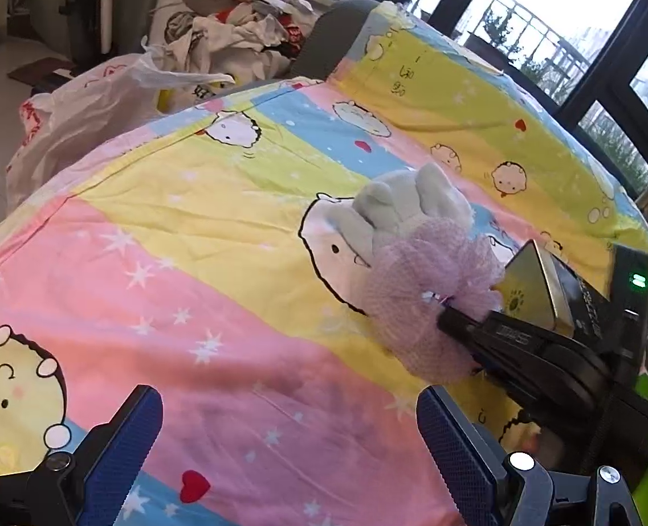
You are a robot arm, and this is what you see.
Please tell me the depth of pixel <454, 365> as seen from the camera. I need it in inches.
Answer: 8.6 inches
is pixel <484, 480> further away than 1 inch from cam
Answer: yes
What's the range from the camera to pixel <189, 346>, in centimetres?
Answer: 17.7 centimetres
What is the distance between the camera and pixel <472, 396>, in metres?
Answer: 0.251 metres
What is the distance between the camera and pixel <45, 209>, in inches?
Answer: 7.2 inches
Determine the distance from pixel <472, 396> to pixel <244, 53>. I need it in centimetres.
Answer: 60.7 centimetres
